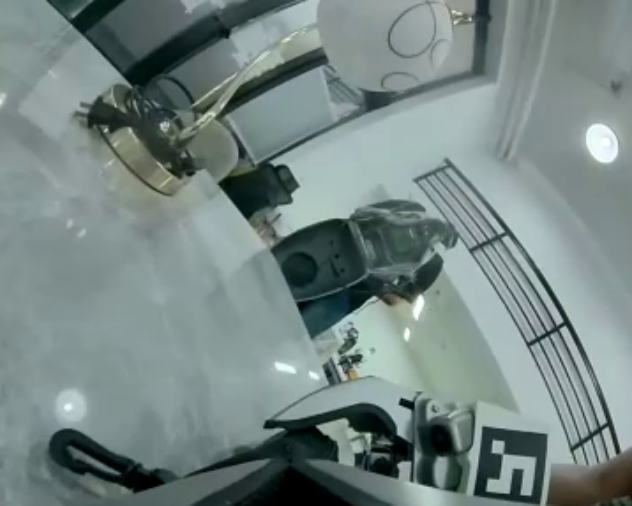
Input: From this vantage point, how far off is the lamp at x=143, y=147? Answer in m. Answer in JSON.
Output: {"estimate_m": 0.236}
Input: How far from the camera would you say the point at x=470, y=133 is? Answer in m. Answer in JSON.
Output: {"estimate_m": 4.041}
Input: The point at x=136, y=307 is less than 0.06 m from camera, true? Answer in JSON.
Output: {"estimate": false}
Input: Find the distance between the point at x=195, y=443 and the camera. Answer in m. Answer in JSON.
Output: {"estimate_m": 0.125}
